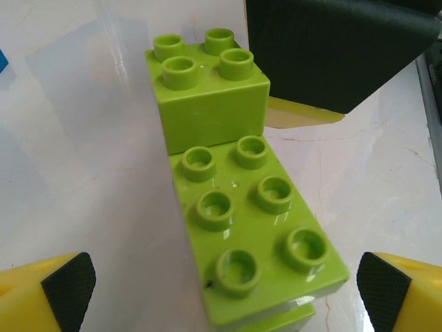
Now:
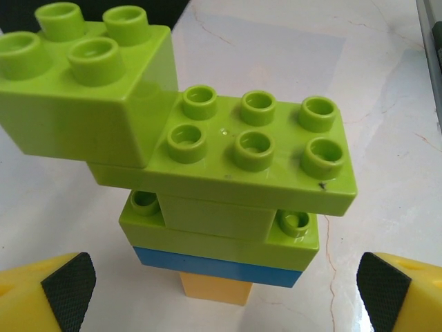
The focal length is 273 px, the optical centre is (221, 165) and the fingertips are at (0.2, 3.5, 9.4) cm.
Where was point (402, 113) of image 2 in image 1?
[395, 128]
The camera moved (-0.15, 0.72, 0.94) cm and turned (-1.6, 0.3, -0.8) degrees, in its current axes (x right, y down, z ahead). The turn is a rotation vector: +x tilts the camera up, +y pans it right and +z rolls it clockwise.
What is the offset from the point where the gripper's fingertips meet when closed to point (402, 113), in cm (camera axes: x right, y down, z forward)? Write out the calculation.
Same point in image 1: (395, 128)
Lens distortion: small
With the camera's turn undone = (395, 128) rotated by (1.6, -0.3, 0.8) degrees = (394, 123)
Parallax in y = 123 - 113 = 10 px
Pixels from centre = 123 - 165 = -42 px
Depth = (focal length * move down - pixels from centre * move ahead) / parallax = (273 * 0.72 - (-42) * 0.94) / 10 = (196.56 - (-39.48)) / 10 = 236.04 / 10 = 23.6 cm
Right of the camera ~ 15.9 cm
Down from the camera ~ -4.6 cm
Offset = (right, down, depth) - fingertips = (15.9, -4.6, 23.6) - (0.2, 3.5, 9.4) = (15.7, -8.1, 14.2) cm
Between the fingers? no
